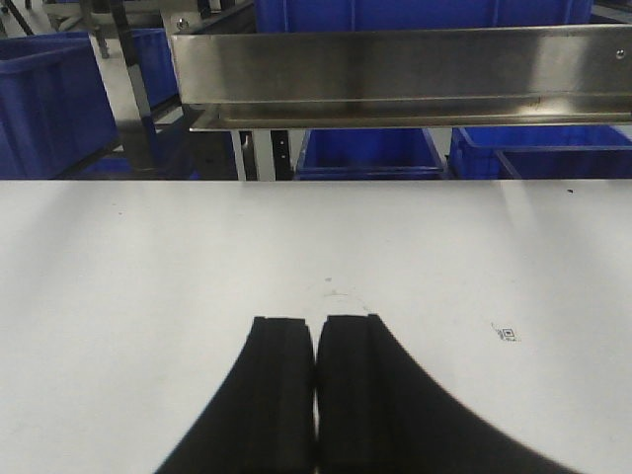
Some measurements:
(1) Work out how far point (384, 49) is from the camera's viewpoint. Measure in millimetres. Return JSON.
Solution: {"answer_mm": 480}
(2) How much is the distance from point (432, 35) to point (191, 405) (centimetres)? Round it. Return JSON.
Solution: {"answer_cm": 39}
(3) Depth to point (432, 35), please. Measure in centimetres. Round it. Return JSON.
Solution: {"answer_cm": 47}
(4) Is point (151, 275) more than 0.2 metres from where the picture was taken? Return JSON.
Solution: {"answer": true}
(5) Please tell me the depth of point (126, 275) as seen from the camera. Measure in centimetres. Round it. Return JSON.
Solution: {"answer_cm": 46}
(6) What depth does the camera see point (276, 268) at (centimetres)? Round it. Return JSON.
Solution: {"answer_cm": 46}
